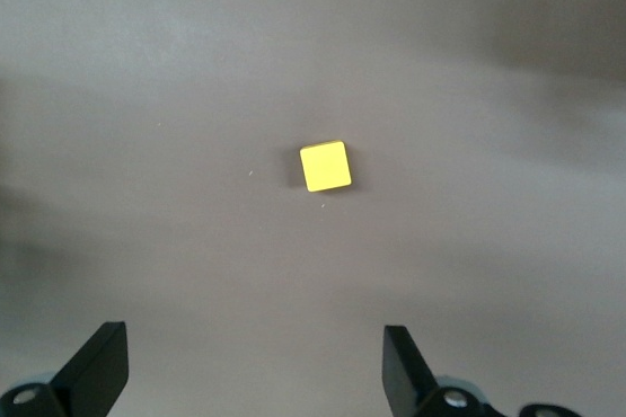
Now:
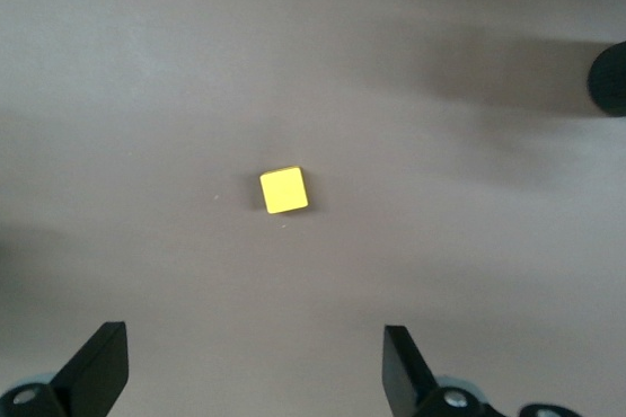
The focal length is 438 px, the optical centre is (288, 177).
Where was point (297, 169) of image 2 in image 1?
[340, 144]
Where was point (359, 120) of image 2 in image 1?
[409, 89]
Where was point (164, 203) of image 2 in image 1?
[195, 178]
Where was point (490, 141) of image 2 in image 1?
[557, 115]
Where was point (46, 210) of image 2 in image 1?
[73, 183]
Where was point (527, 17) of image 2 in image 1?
out of view
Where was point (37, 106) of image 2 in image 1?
[62, 73]
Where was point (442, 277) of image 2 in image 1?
[496, 264]
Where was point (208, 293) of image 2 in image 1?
[240, 274]
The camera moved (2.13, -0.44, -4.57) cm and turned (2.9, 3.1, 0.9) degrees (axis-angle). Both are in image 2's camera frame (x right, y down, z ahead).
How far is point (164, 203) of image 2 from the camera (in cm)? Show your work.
Match in image 1: (195, 178)
Lens distortion: small
With the camera's turn undone = (195, 178) rotated by (-2.9, -3.1, -0.9) degrees = (170, 202)
Shift in x = 170 - 164 = 6 px, too small to triangulate
Depth by eye: about 59.6 cm
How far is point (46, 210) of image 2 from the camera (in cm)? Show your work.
Match in image 1: (73, 183)
Lens distortion: small
With the camera's turn undone = (73, 183) rotated by (-2.9, -3.1, -0.9) degrees = (43, 209)
Shift in x = 43 - 46 = -3 px, too small to triangulate
Depth by eye: about 60.3 cm
